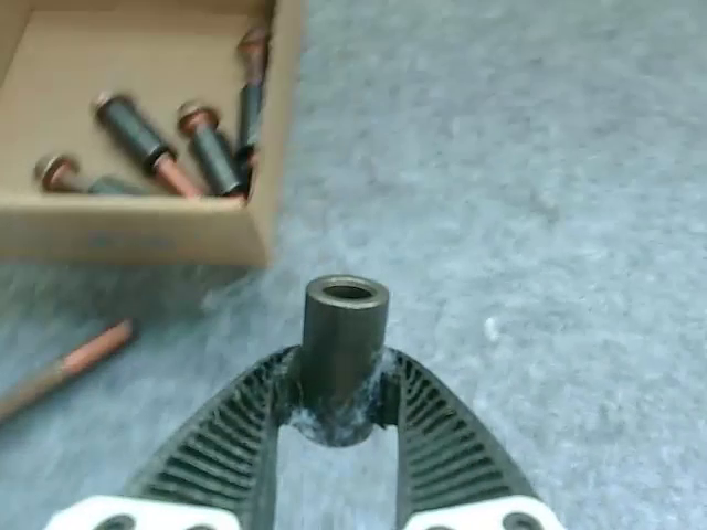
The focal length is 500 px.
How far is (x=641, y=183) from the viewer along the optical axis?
0.231 m

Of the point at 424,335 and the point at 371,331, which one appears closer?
the point at 371,331

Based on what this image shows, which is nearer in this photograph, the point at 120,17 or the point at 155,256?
the point at 155,256

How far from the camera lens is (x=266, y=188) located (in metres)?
0.197

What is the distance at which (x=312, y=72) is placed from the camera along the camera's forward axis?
0.258 m

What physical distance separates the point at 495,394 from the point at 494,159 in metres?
0.110

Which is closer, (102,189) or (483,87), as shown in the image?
(102,189)

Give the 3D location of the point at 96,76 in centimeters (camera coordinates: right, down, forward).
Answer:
(-13.8, -9.7, 25.6)

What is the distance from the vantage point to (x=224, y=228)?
0.182 metres

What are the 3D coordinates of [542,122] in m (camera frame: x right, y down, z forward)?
(0.086, -0.070, 0.244)

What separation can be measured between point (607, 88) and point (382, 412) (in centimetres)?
21.7

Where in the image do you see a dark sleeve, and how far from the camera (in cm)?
[346, 325], 10.5 cm

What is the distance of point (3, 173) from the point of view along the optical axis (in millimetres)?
235

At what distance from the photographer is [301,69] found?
10.20 inches

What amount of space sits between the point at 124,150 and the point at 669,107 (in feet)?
0.862

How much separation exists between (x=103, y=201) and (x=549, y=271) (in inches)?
6.93

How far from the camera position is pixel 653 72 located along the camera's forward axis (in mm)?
255

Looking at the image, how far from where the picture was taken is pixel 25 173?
234 mm
